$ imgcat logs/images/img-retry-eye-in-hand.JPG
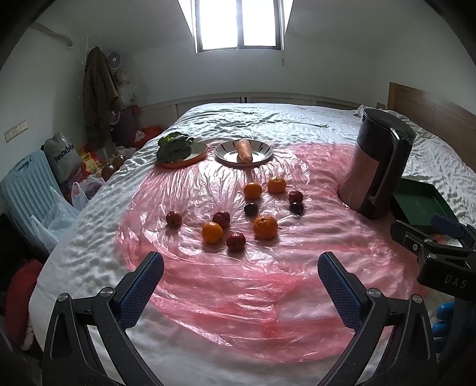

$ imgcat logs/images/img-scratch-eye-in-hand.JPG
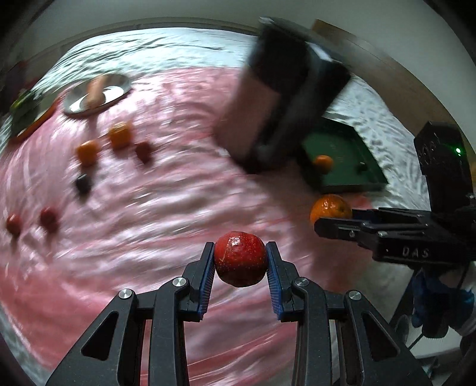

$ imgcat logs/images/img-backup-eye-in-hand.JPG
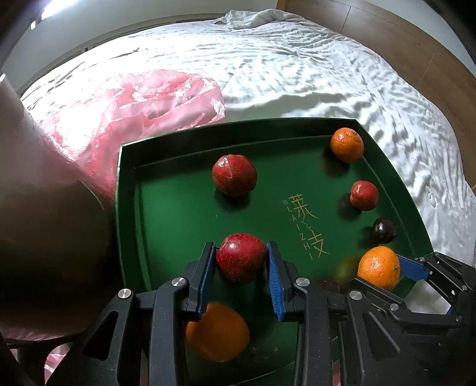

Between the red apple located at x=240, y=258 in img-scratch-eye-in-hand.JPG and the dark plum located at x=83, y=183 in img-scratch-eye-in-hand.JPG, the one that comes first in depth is the red apple.
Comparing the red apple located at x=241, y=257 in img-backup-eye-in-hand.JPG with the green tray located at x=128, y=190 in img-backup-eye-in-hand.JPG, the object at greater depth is the green tray.
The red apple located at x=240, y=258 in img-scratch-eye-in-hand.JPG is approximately 1.2 in in width.
